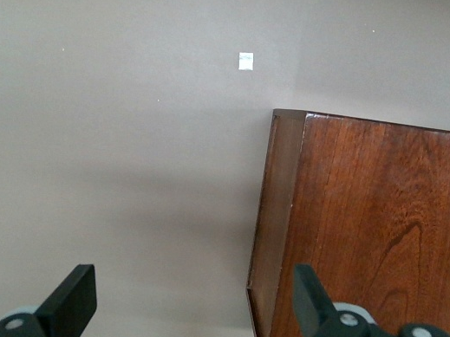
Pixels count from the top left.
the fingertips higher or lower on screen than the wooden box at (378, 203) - lower
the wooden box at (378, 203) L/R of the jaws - right
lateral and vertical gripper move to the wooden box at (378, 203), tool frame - right by 0.205m / down by 0.027m
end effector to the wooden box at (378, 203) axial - 0.235m
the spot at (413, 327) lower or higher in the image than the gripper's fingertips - lower
